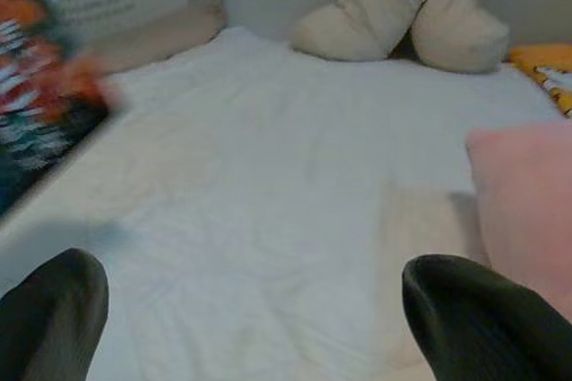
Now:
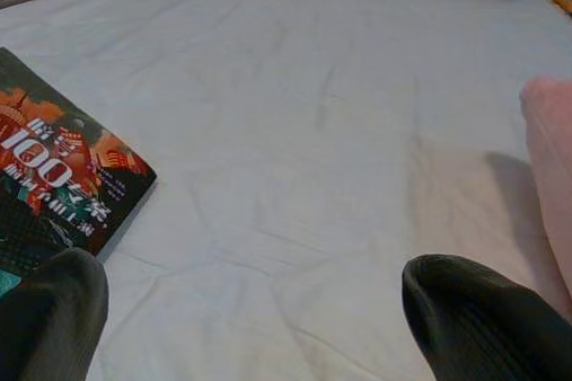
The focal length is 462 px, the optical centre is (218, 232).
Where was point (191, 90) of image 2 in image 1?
[204, 150]
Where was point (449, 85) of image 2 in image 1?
[423, 142]
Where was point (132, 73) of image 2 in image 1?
[157, 139]
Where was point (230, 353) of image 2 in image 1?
[229, 327]
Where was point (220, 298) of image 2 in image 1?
[222, 292]
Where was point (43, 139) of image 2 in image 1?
moved
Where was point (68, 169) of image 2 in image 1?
moved
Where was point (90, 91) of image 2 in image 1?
[124, 152]
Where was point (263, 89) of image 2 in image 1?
[264, 148]
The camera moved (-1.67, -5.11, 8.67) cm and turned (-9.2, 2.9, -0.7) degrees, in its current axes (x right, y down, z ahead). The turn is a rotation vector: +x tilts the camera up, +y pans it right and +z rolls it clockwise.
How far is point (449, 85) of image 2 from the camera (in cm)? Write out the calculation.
Same point in image 1: (423, 142)
Lens distortion: small
Corrected for the turn = (423, 142) rotated by (9.2, -2.9, 0.7) degrees = (406, 67)
Disparity in x = 406 − 449 = -43 px
Pixels from centre = 406 − 218 = 188 px
Depth = (focal length × move right − pixels from centre × move ahead) ÷ disparity = (462 × (-1.67) − 188 × 8.67) ÷ (-43) = (-771.54 − 1629.96) ÷ (-43) = -2401.5 ÷ (-43) = 55.8 cm
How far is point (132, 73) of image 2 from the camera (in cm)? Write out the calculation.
Same point in image 1: (157, 139)
Lens distortion: small
Corrected for the turn = (157, 139) rotated by (9.2, -2.9, 0.7) degrees = (131, 56)
Disparity in y = 56 − 73 = -17 px
Pixels from centre = 56 − 232 = -176 px
Depth = (focal length × move down − pixels from centre × move ahead) ÷ disparity = (462 × (-5.11) − (-176) × 8.67) ÷ (-17) = (-2360.82 − (-1525.92)) ÷ (-17) = -834.9 ÷ (-17) = 49.1 cm
